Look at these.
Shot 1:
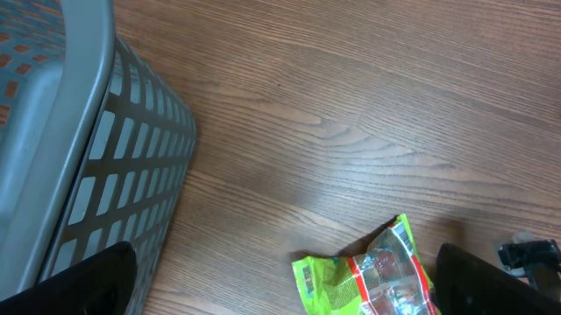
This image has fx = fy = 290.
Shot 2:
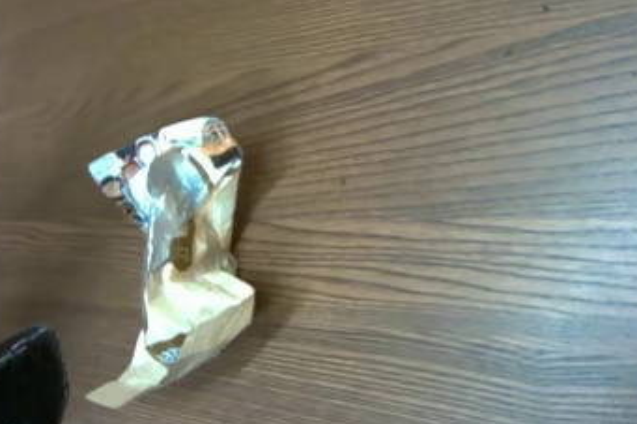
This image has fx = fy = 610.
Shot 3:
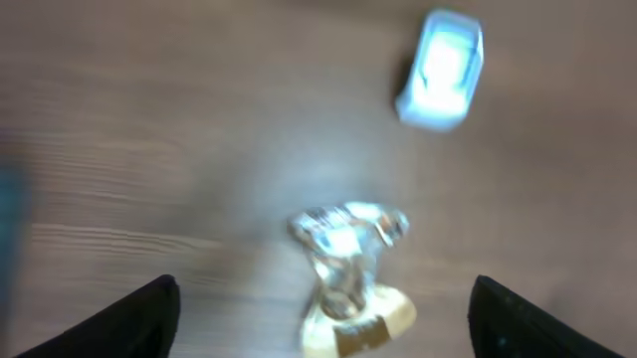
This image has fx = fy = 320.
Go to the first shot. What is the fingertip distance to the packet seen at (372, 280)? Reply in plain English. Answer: Something like 289 mm.
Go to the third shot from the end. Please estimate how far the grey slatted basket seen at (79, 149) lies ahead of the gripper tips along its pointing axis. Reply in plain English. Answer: Looks like 27 mm.
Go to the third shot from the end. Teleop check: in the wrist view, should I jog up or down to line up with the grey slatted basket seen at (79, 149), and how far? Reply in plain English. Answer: You need 28 mm up.
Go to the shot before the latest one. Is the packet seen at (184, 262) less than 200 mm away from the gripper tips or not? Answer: no
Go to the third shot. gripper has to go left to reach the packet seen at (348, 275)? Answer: no
